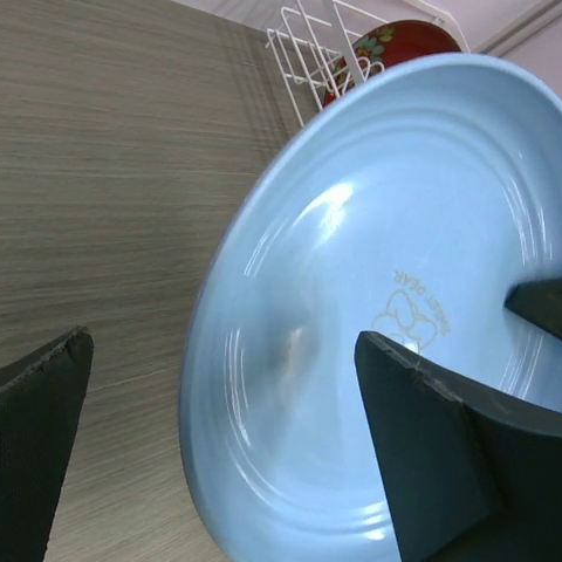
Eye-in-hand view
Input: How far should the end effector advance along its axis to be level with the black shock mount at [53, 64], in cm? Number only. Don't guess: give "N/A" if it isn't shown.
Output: N/A
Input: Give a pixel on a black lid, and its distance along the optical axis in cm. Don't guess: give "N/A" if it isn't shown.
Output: N/A
